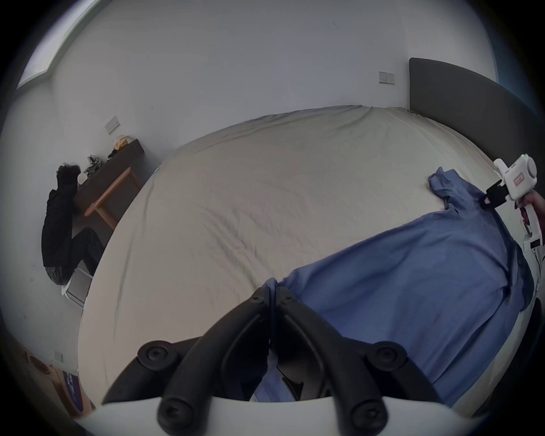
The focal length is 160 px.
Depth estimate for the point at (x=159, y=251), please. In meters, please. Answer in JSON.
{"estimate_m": 0.327}
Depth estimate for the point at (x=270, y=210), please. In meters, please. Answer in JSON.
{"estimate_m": 0.338}
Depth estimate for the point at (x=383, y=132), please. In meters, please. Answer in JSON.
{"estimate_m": 0.518}
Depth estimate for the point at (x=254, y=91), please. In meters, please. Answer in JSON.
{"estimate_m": 0.830}
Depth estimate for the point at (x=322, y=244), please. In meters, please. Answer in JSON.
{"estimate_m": 0.258}
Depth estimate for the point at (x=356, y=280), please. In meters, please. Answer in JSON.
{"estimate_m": 0.189}
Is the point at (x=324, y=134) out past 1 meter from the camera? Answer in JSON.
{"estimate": false}
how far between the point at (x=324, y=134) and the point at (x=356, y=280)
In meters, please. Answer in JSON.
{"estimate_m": 0.565}
